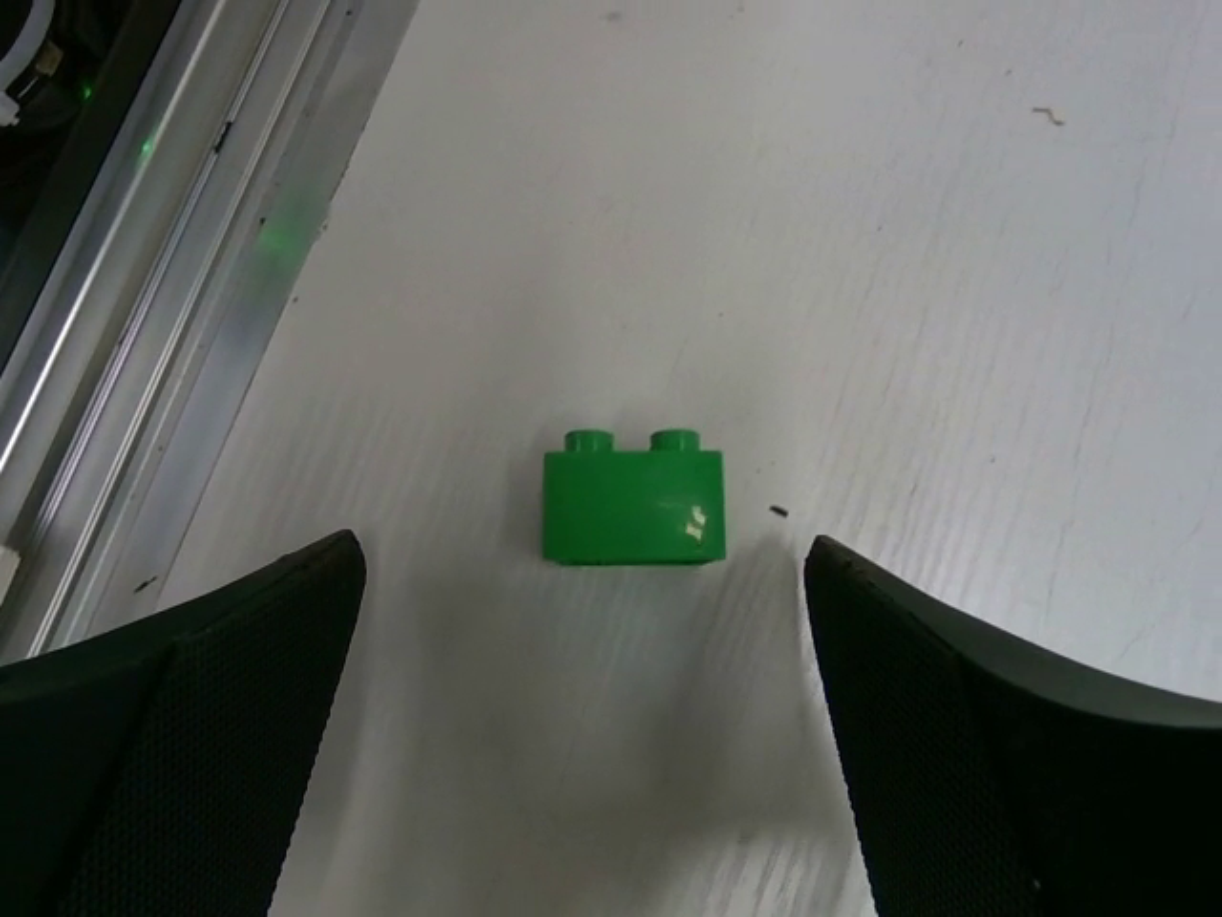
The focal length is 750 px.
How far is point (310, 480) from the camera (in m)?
0.16
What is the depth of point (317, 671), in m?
0.13
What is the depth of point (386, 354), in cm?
16.6
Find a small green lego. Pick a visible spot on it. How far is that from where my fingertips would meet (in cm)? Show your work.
Where the fingertips would meet: pixel (579, 553), depth: about 14.9 cm
Small green lego: pixel (617, 507), depth: about 13.0 cm
Forward = object depth - fingertip depth = 13.0 - 14.9 = -1.9 cm
Right of the fingertips: about 0.7 cm
Down from the fingertips: about -1.0 cm
Total distance = sqrt(forward^2 + right^2 + down^2) = sqrt((-1.9)^2 + 0.7^2 + (-1.0)^2) = 2.3 cm
